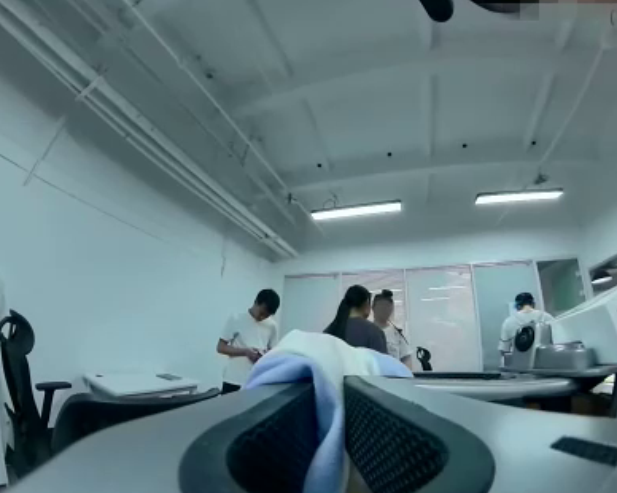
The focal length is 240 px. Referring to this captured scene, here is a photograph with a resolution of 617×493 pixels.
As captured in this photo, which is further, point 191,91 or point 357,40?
point 191,91

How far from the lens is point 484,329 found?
2871 mm

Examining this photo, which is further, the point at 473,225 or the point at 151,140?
the point at 473,225

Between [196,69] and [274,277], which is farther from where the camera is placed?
[274,277]

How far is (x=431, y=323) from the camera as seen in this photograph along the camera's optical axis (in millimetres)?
3198

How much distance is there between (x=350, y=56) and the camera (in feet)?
6.713

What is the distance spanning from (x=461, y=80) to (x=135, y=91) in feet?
11.006

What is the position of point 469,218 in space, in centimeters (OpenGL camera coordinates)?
(269.1, 50.1, -353.2)

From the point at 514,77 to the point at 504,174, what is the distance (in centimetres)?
159.8

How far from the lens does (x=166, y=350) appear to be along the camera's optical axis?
220.8 centimetres

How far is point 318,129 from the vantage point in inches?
114.93

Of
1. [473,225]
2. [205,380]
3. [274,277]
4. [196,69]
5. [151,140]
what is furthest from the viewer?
[274,277]

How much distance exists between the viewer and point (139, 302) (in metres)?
2.030

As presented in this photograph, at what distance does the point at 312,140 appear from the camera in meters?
3.085

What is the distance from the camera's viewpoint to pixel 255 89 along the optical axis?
7.932 feet

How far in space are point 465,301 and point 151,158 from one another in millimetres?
4283

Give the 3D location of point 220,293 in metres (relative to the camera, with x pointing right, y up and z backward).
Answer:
(-1.188, -0.620, -3.100)

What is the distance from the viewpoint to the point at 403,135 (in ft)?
9.336

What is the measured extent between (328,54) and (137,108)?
1.794m

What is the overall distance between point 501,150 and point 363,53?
7.426 ft

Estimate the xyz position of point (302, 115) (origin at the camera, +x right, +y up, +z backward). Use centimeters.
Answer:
(-8.0, 159.3, -273.8)

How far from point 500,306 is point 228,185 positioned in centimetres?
434.5

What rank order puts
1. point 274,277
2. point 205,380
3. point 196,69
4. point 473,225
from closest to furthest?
1. point 196,69
2. point 205,380
3. point 473,225
4. point 274,277
